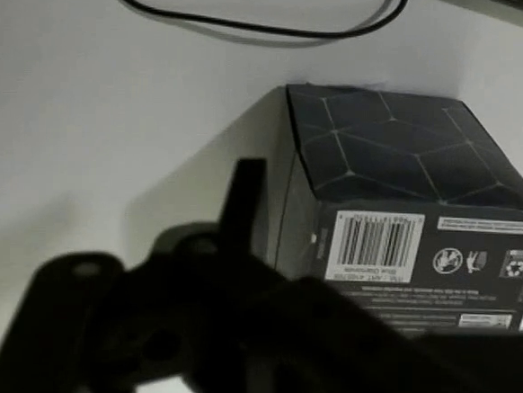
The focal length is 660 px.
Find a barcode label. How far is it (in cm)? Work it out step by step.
Location: (373, 235)
Endpoints: (331, 244), (417, 249)
Apparent span = sqrt((417 - 331)^2 + (249 - 244)^2) = 86 px
Physical span ≈ 4.0 cm
Distance from the camera = focal length * physical span / apparent span = 660 * 4.0 / 86 = 30.7 cm
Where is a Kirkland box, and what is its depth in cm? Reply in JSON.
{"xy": [409, 217], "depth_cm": 28.8}
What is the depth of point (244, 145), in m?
0.409
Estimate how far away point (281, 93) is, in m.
0.400
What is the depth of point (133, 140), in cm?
39.9
